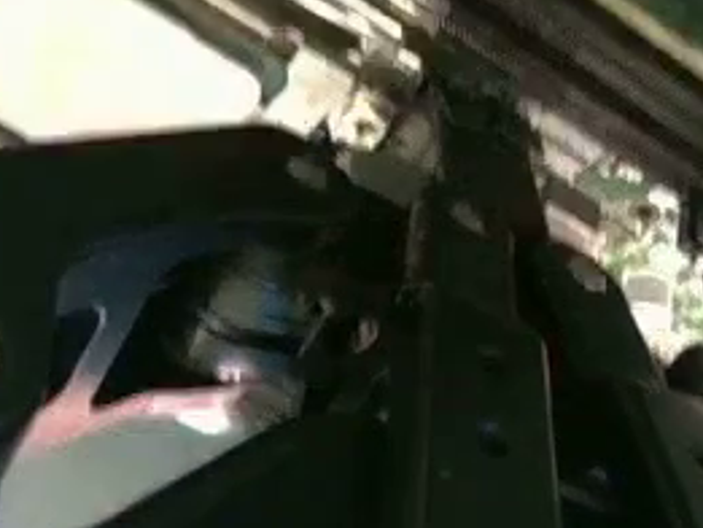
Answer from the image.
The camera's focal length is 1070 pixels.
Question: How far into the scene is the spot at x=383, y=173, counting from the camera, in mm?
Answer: ~129 mm

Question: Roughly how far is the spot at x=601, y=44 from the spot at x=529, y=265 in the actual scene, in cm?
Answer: ~3.4 cm

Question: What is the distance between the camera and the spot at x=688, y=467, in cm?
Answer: ~8.8 cm

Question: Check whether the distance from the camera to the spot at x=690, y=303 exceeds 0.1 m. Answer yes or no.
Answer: Yes

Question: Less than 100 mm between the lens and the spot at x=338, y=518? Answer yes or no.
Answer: Yes

